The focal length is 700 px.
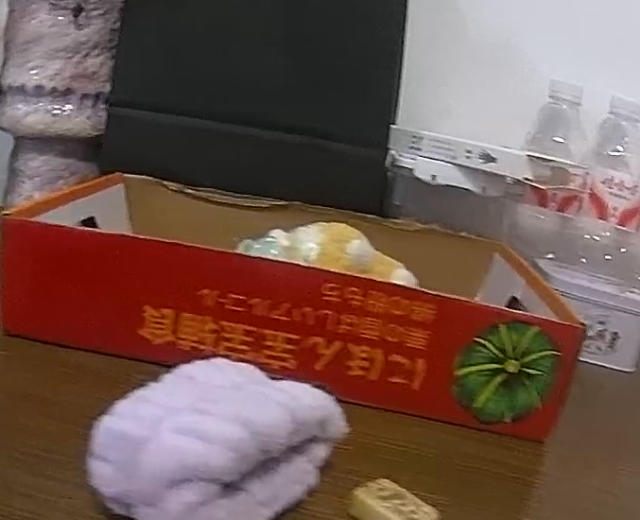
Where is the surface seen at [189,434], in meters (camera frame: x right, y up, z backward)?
(-0.041, -0.055, -0.216)

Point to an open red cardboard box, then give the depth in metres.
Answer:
(245, 320), 0.364 metres

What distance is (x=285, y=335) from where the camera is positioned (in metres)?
0.366

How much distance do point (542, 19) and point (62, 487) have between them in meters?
0.604

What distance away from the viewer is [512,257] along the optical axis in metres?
0.531

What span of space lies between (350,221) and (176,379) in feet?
1.113

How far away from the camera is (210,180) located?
0.602 metres

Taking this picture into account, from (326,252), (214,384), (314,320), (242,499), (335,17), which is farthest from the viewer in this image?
(335,17)

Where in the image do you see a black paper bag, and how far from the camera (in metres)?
[259,56], 0.579 metres

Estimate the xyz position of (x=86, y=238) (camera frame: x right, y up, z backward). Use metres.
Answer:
(-0.121, 0.013, -0.355)

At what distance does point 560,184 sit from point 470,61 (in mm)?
168

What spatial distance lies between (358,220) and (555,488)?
0.300 metres

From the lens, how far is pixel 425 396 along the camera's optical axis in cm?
37.1

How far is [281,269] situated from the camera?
35.6 centimetres

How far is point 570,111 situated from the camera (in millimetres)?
628

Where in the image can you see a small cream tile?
(393, 510)

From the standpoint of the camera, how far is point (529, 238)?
627 millimetres

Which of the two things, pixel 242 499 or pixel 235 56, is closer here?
pixel 242 499

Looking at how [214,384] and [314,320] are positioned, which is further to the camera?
[314,320]

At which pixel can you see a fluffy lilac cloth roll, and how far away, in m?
(212, 453), 0.211 m

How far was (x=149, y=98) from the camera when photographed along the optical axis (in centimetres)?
60.0
